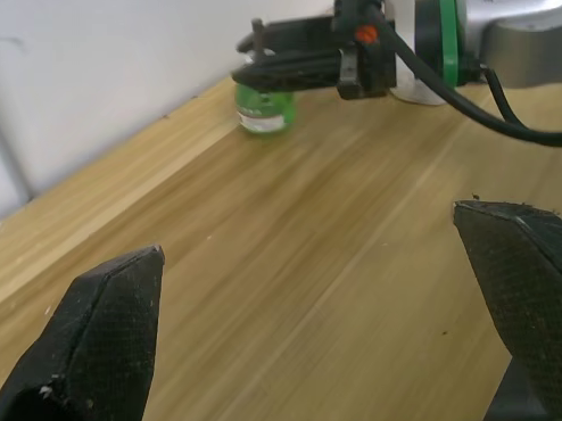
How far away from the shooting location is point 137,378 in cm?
7.9

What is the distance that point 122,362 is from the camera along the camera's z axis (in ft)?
0.245

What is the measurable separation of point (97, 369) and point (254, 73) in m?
0.235

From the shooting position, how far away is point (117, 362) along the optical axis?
0.073m

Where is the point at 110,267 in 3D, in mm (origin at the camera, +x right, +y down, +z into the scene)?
(-33, 11, 86)

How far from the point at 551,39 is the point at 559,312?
22.7cm

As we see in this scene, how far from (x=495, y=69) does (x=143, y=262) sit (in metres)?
0.247

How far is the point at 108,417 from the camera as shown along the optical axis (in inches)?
2.65

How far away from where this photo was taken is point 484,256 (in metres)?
0.092

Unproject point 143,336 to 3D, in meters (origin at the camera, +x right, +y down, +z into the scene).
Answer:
(-0.027, 0.025, 0.086)

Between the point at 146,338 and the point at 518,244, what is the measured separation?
71 millimetres

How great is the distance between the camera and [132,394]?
0.252 feet

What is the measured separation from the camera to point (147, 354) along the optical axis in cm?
8.6

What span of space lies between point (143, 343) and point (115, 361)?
13mm

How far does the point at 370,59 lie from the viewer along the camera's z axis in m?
0.249

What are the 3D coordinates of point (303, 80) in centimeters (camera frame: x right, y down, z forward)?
(1.3, -7.8, 27.1)

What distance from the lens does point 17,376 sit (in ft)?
0.200
